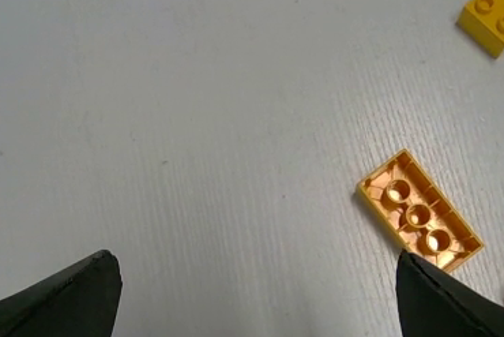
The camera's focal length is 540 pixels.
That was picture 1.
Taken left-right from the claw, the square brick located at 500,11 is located twelve centimetres right.
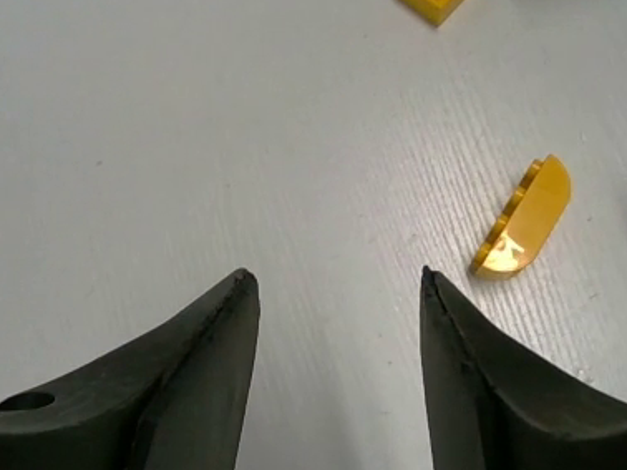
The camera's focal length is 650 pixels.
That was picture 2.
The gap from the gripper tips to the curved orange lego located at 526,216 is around seventeen centimetres.
